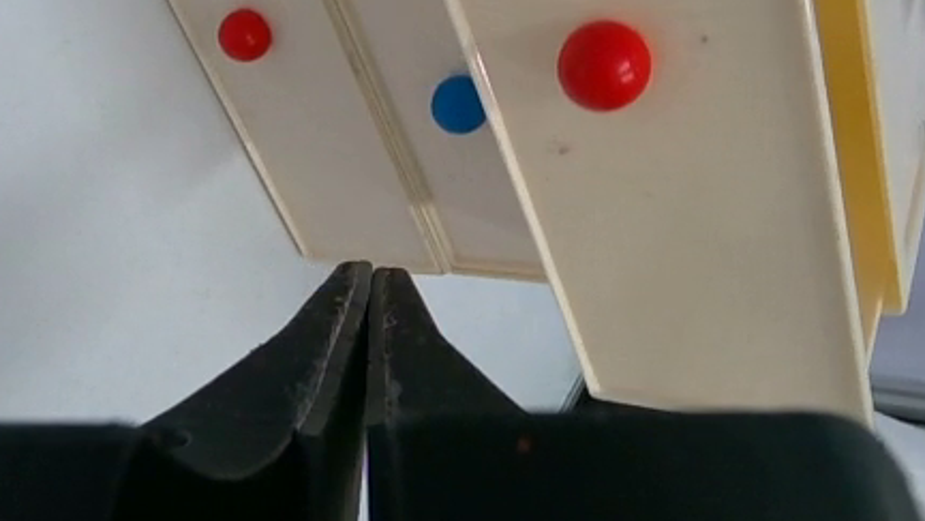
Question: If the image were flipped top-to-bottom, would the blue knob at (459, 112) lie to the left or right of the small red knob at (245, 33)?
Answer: right

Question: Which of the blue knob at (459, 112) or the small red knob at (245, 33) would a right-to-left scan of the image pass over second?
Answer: the small red knob

